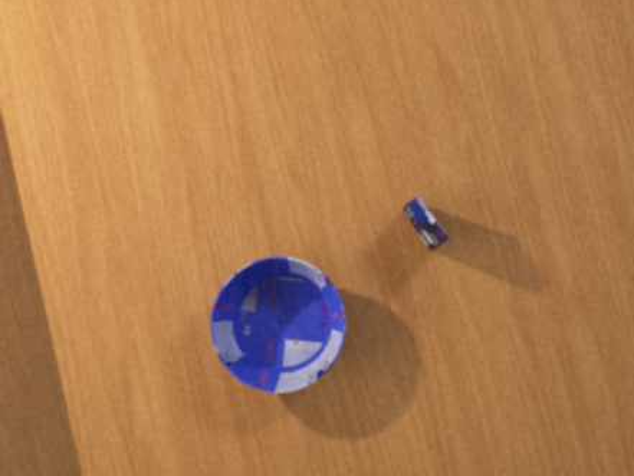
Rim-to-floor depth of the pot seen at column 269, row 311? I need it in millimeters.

63

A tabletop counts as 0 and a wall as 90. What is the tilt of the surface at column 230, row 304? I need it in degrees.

74

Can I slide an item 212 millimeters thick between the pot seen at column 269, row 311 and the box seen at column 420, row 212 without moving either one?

no

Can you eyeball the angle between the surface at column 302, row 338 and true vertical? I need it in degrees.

90

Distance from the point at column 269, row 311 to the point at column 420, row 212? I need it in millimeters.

199

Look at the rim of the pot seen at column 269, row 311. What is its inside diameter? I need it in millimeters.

129

